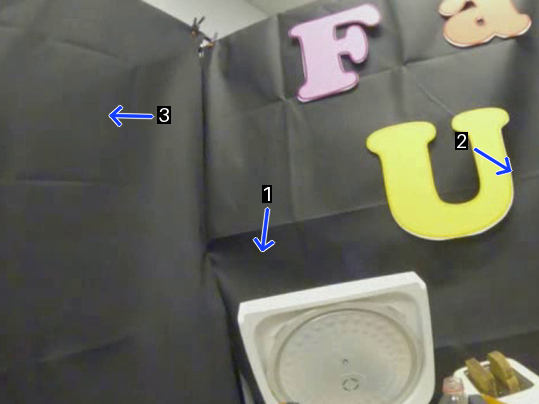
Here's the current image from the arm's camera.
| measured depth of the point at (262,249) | 105.5 cm |
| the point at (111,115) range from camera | 96.4 cm |
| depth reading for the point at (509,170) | 75.1 cm |
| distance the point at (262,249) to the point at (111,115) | 62.2 cm |
